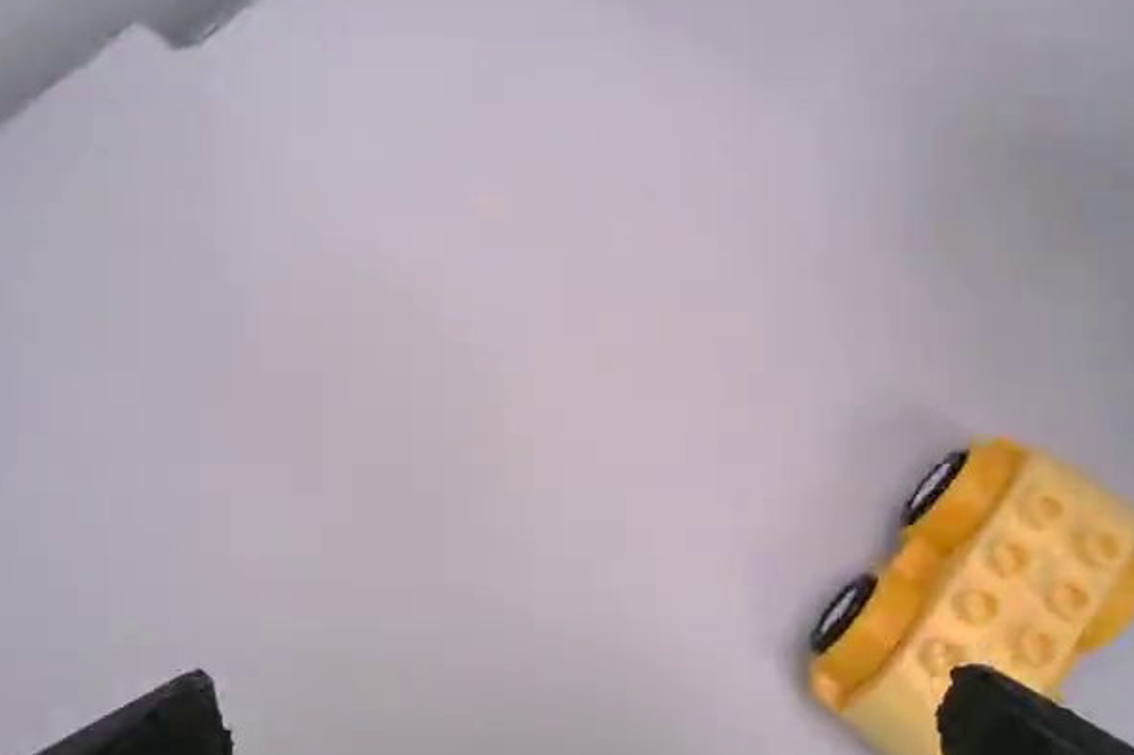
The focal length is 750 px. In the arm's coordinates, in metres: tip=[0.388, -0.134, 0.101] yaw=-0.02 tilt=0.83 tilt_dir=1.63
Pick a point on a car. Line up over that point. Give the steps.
Car: at (1022, 586)
Spot straight below the gripper: (627, 722)
Gap right in the picture ≈ 0.102 m
Gap up in the picture ≈ 0.030 m
Picture right, in the arm's axes = (cos(yaw), sin(yaw)) = (cos(-0.02), sin(-0.02)) = (1.000, -0.020)
Picture up, in the arm's axes = (-sin(yaw), cos(yaw)) = (0.020, 1.000)
Move = gap right × picture right + gap up × picture up = 0.102 × (1.000, -0.020) + 0.030 × (0.020, 1.000) = (0.103, 0.028) m
Goal = tip + move = (0.388, -0.134) + (0.103, 0.028) = (0.491, -0.106) m
Length of the move = √(0.103² + 0.028²) = 0.107 m
Lined up already (within 0.02 m)? 0.107 ≥ 0.02, so no
